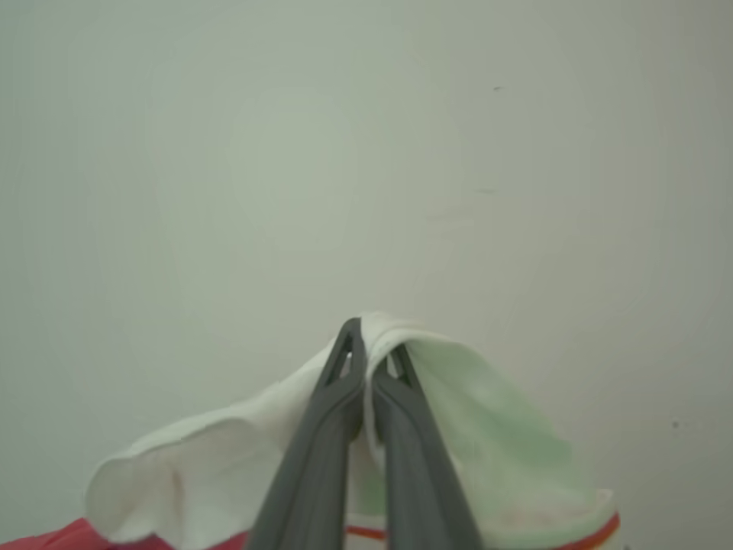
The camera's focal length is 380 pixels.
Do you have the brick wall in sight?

no

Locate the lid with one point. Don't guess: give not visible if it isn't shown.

not visible

